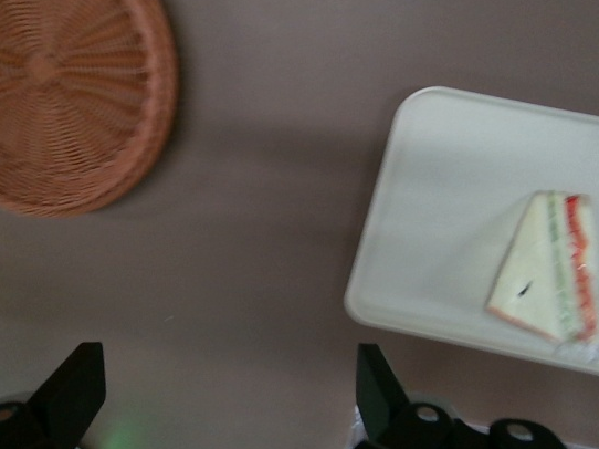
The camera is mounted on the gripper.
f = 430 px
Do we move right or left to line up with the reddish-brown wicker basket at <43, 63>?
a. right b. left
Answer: b
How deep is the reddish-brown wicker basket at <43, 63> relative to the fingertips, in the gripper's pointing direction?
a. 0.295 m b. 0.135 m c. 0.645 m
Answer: a
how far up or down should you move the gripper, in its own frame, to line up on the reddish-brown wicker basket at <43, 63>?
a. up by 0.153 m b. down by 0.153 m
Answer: a
